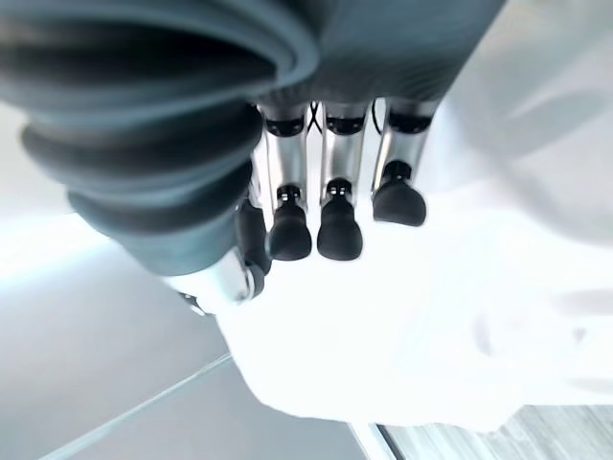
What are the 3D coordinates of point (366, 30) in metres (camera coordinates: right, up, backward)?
(0.016, 0.047, -0.067)

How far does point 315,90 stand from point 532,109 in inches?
7.17

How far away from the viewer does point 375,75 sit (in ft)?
0.27

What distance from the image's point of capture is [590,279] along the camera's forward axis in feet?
0.60

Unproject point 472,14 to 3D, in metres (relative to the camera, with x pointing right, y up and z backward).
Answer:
(0.043, 0.055, -0.072)

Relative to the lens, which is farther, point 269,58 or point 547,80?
point 547,80

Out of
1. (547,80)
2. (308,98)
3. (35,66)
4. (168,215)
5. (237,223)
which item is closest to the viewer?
(35,66)

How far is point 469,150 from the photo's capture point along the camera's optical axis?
21.1 cm

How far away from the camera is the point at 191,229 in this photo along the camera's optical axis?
0.239ft

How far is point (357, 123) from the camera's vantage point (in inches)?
4.81

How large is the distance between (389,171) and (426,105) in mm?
34

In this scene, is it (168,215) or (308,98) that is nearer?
(168,215)

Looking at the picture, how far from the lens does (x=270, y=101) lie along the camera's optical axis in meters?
0.10

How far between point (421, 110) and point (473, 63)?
140mm

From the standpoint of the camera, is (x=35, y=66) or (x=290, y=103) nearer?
(x=35, y=66)

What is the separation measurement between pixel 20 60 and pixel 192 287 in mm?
101

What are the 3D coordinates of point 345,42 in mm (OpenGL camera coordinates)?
(12, 46, -69)

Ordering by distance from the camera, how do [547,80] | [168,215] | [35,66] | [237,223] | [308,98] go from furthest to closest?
[547,80]
[237,223]
[308,98]
[168,215]
[35,66]

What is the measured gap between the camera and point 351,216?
0.13m

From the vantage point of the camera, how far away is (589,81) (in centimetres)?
17.4

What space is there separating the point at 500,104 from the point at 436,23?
0.17 meters

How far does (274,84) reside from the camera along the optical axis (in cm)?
6.5

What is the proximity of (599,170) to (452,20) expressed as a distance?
0.582ft
